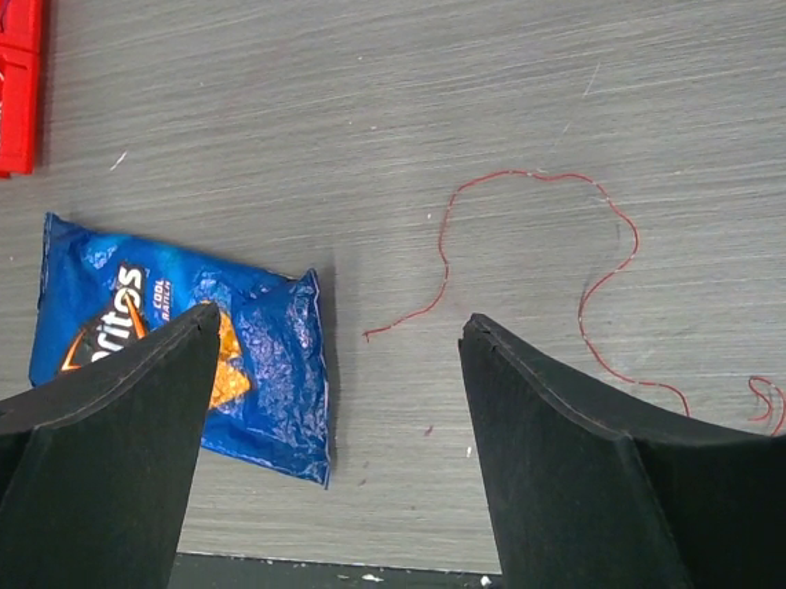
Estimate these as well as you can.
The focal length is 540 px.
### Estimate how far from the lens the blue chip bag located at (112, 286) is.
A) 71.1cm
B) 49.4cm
B) 49.4cm

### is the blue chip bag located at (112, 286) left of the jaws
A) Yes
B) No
A) Yes

